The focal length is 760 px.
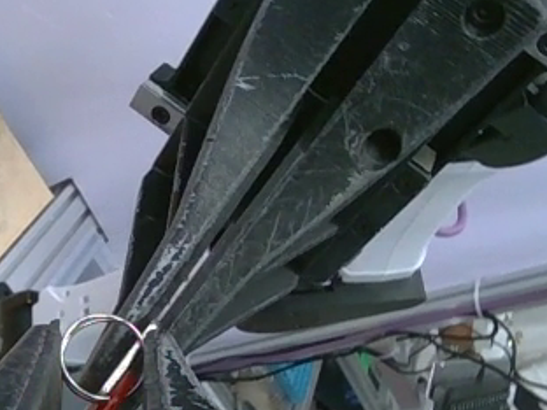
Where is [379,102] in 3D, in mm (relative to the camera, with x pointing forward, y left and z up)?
(168, -22, 22)

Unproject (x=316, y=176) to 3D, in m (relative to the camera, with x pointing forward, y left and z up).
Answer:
(0.168, -0.008, 0.006)

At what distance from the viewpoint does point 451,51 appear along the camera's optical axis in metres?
0.165

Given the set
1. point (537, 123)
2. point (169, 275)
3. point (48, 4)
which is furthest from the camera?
point (48, 4)

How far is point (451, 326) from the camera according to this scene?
35.02 inches

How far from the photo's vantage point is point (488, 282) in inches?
34.37

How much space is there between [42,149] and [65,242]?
0.127 meters

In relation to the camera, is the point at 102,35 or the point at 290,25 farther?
the point at 102,35

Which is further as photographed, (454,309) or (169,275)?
(454,309)

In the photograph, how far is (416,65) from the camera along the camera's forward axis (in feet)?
0.544

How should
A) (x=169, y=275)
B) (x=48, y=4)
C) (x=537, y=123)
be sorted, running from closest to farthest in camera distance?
(x=169, y=275) < (x=537, y=123) < (x=48, y=4)

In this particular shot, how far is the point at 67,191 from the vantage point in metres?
0.952

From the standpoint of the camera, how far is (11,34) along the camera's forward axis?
870mm

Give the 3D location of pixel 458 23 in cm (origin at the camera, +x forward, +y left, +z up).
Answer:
(16.4, -3.7, 3.7)

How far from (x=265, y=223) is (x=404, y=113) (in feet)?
0.123

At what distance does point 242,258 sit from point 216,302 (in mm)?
11

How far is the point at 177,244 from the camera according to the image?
16.3 centimetres

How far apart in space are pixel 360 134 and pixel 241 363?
2.881ft

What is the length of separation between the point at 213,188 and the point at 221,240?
12mm

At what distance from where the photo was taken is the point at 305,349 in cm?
95.9

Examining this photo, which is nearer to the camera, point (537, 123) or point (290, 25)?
point (290, 25)

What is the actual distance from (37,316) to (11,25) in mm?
386

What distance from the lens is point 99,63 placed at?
0.874 meters
